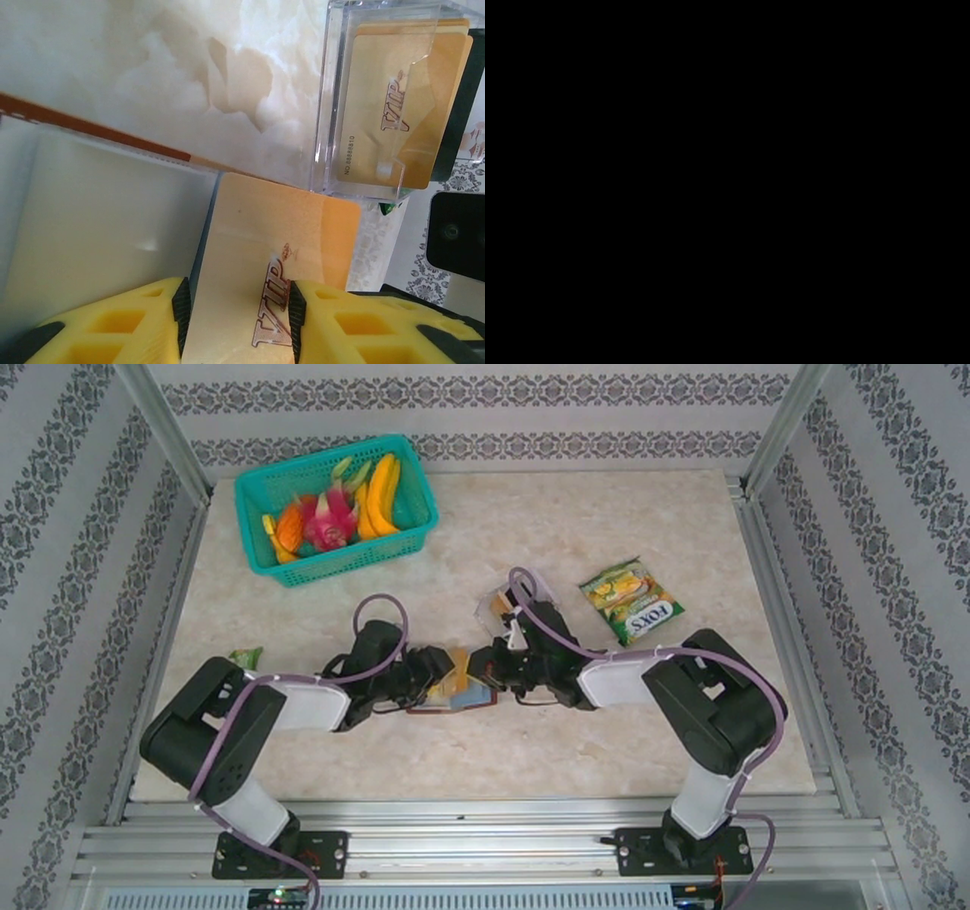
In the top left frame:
front-most of pixel [439, 212], pixel [156, 230]: pixel [156, 230]
farther of pixel [161, 318] and pixel [162, 156]: pixel [162, 156]
distance camera to the gold card at [281, 228] (cm): 9.3
pixel [402, 55] range from camera (cm): 15.9
pixel [86, 324] camera depth (cm): 6.3
pixel [11, 238] depth estimate (cm): 6.3
the gold card at [281, 228] to pixel [11, 238] dist (cm): 6.9
